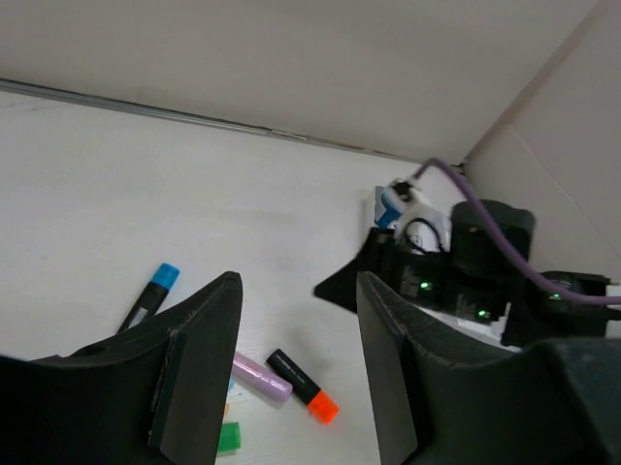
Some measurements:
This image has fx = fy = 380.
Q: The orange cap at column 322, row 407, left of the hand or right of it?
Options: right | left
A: right
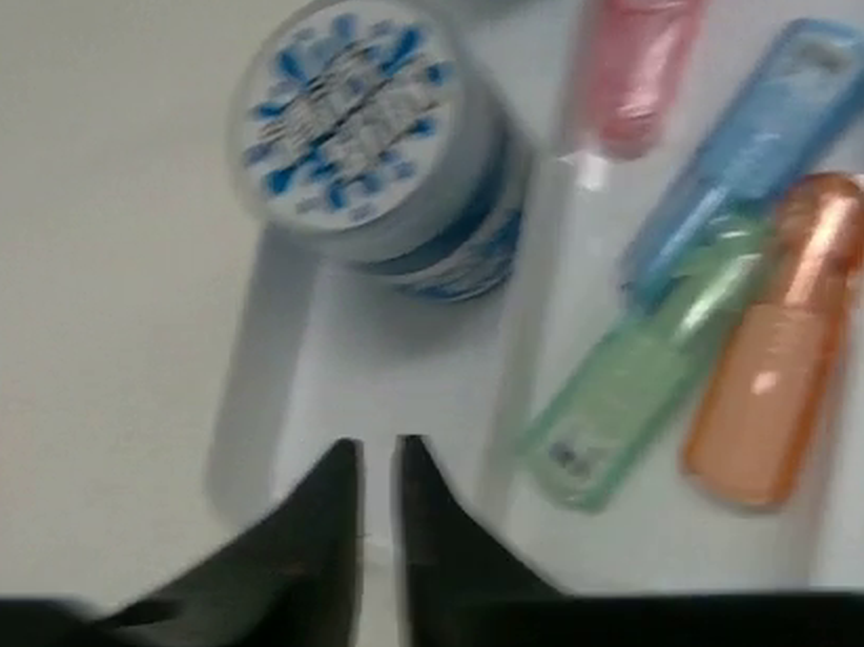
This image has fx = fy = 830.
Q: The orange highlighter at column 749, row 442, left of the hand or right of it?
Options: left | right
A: right
